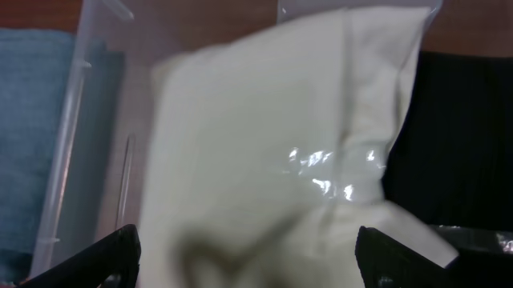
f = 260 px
Operator: The container @ 134,31: nearer than 0.53 m to the end effector's fingertips?
Robot: Yes
